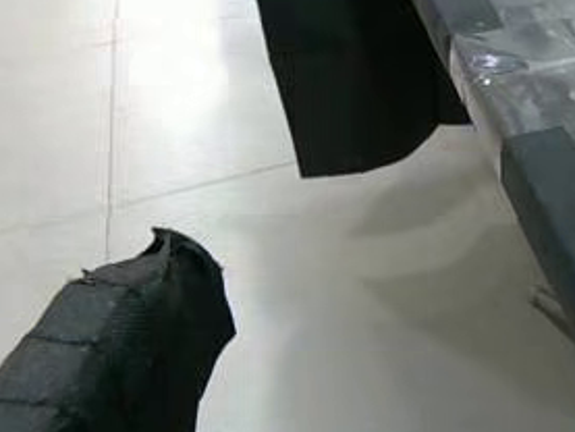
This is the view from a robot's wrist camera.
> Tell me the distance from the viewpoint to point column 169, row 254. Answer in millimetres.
93 millimetres
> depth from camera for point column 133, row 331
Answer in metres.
0.082 metres
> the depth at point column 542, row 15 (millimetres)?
276 millimetres
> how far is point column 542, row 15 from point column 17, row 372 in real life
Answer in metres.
0.241 metres
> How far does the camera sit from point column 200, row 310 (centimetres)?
9.8 centimetres
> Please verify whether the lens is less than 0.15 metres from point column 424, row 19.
Nope
